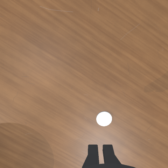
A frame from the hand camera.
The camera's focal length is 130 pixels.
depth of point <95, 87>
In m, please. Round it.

0.19 m

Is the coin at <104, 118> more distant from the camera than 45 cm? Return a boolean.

False

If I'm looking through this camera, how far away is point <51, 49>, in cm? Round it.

18 cm

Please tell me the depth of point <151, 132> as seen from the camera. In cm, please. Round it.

20 cm

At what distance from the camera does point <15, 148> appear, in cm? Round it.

22 cm

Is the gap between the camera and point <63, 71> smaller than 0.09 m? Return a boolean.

False

